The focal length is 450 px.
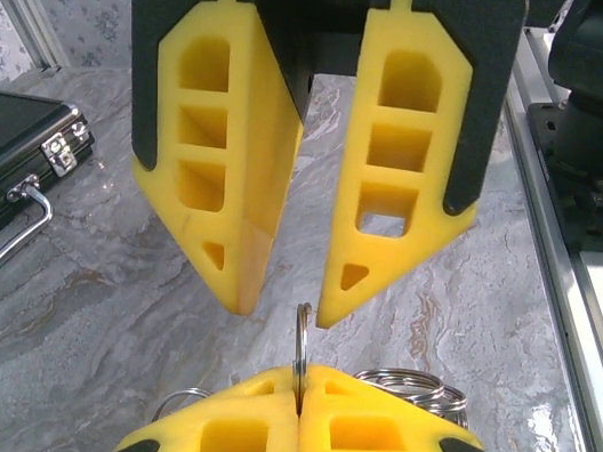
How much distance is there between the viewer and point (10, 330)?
0.333 meters

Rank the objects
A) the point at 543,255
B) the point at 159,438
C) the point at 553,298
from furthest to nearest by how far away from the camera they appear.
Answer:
the point at 543,255 → the point at 553,298 → the point at 159,438

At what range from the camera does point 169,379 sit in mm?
292

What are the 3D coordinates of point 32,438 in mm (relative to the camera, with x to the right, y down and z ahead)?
(-167, 133, 272)

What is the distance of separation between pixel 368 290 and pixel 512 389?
0.741 ft

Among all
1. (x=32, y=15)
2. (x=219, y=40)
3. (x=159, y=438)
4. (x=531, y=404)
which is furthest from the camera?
(x=32, y=15)

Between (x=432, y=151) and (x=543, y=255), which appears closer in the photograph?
(x=432, y=151)

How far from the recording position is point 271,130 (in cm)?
10.4

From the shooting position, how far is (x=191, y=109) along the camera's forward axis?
0.089m

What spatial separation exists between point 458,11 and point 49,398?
1.070 ft

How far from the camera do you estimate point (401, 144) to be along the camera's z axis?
86 mm

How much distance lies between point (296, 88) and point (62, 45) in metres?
0.816

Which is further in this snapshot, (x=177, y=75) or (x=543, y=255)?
(x=543, y=255)

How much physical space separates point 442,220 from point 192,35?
59 millimetres

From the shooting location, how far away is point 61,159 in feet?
1.475

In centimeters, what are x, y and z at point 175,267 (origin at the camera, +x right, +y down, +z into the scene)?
(-10.3, 3.4, 36.3)

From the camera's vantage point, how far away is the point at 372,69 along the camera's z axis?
80 mm

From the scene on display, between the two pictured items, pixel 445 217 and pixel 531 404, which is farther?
pixel 531 404

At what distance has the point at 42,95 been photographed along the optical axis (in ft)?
2.074

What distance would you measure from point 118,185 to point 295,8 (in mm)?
392

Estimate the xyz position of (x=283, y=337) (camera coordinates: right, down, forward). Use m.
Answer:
(-0.012, 0.076, 0.307)

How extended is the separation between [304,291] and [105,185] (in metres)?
0.255

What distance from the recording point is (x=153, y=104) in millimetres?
89
